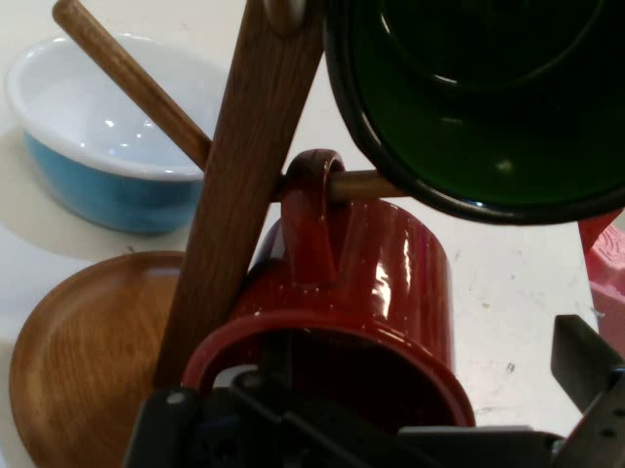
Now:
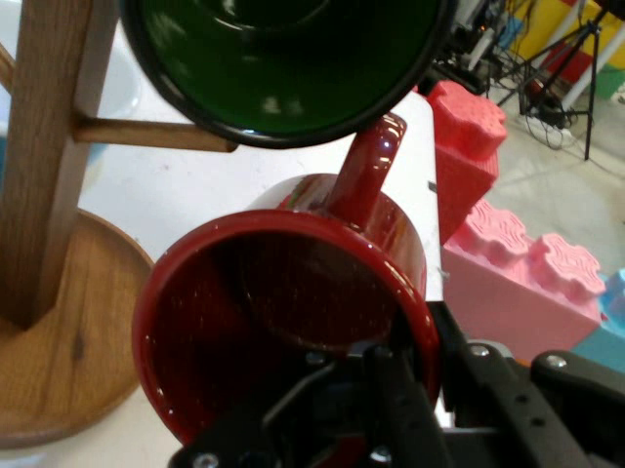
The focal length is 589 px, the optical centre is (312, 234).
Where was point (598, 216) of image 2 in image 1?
out of view
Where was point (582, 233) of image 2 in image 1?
out of view
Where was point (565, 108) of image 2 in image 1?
out of view
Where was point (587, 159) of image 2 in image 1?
out of view
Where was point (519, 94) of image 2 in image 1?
out of view
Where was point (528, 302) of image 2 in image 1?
out of view
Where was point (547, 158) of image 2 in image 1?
out of view
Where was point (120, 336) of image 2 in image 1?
hidden
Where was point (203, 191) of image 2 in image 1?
hidden
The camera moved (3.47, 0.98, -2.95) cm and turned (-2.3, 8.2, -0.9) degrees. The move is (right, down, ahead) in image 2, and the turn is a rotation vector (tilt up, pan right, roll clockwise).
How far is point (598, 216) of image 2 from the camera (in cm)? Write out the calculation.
Same point in image 1: out of view, so can't triangulate
Depth by eye ≈ 231.3 cm
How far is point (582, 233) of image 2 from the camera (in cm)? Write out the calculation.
Same point in image 1: out of view, so can't triangulate
Depth by eye ≈ 215.4 cm
